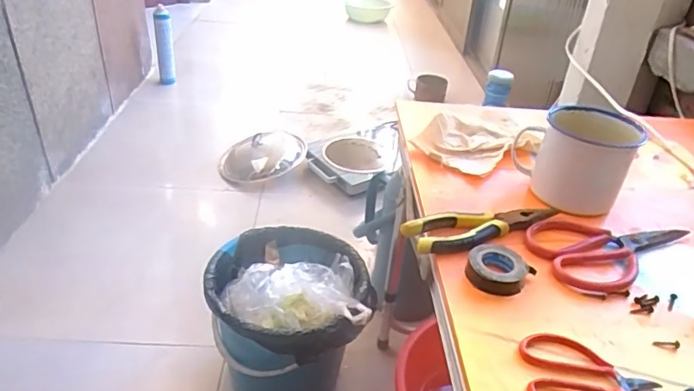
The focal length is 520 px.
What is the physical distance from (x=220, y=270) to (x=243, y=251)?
0.067m

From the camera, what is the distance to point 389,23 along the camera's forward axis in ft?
8.768

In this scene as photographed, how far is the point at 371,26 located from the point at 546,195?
7.471 ft

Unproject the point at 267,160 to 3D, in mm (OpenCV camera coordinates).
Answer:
(-242, -105, 1579)

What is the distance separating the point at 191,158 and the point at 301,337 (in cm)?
125.2

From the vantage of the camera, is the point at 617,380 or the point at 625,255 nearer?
the point at 617,380

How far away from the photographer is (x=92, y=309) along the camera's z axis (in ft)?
3.859

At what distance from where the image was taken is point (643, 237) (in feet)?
1.845

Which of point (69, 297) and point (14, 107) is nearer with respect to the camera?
point (69, 297)

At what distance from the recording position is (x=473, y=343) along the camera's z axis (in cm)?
43.6

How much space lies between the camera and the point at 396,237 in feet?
3.211

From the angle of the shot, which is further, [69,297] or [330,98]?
[330,98]

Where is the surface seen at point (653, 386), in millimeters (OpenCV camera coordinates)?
(234, 146, 404)

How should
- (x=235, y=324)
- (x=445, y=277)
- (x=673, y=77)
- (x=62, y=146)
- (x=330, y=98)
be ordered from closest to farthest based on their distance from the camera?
(x=445, y=277) < (x=235, y=324) < (x=673, y=77) < (x=62, y=146) < (x=330, y=98)

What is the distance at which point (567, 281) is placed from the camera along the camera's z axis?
1.666 feet

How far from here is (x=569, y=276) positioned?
0.512 metres

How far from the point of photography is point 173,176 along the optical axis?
1.889 m

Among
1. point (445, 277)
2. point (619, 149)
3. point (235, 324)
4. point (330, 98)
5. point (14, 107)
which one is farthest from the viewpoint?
point (330, 98)

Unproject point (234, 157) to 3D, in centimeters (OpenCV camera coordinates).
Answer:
(-36.5, -12.4, 169.3)

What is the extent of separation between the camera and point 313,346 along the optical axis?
83.0 cm

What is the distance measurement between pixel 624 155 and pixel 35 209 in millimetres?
1418

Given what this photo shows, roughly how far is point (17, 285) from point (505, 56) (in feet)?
6.218

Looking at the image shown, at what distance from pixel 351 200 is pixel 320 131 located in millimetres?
429
